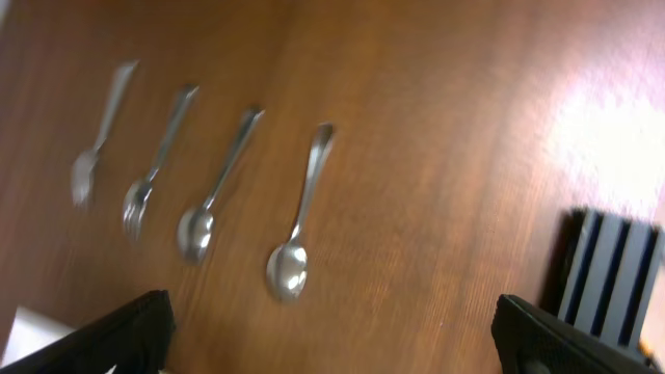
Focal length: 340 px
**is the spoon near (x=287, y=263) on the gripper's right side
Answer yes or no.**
no

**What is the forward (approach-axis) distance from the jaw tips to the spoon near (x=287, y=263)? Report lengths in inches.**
8.2in

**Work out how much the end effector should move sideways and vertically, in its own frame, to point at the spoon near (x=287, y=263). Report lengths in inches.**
1.8in to the left / 5.7in down

